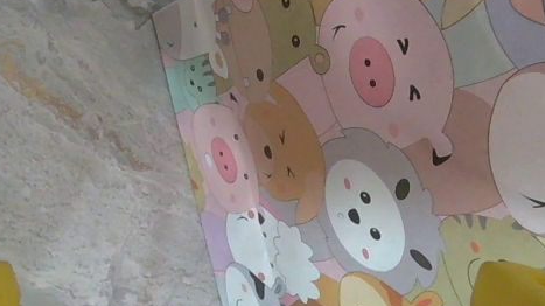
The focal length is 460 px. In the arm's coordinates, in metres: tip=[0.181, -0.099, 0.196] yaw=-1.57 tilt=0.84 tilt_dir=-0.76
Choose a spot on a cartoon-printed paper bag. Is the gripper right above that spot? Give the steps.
Cartoon-printed paper bag: pixel (389, 82)
Spot straight below the gripper: (28, 214)
Error right in the image ≈ 0.086 m
Error up in the image ≈ 0.055 m
Image right, in the arm's axes = (cos(yaw), sin(yaw)) = (cos(-1.57), sin(-1.57)) = (0.001, -1.000)
Image up, in the arm's axes = (-sin(yaw), cos(yaw)) = (1.000, 0.001)
Move = error right · image right + error up · image up = 0.086 · (0.001, -1.000) + 0.055 · (1.000, 0.001) = (0.055, -0.086) m
Goal = tip + move = (0.181, -0.099) + (0.055, -0.086) = (0.236, -0.185) m
Distance to move = √(0.055² + (-0.086)²) = 0.102 m
Lined up (within 0.02 m)? 0.102 ≥ 0.02, so no
